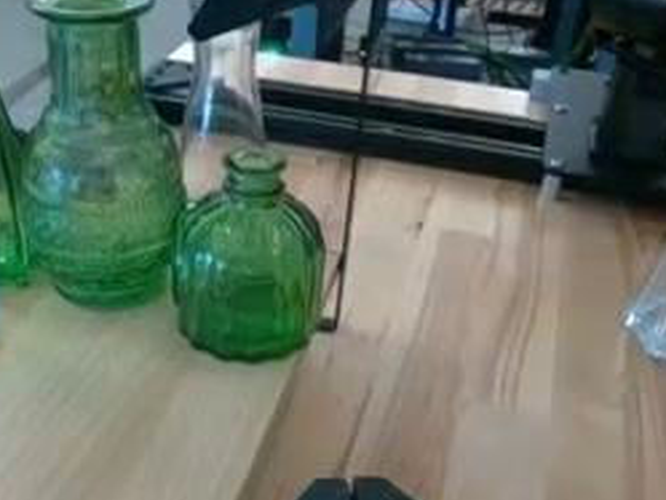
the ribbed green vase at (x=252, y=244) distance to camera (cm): 36.0
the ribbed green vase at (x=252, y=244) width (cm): 6.3
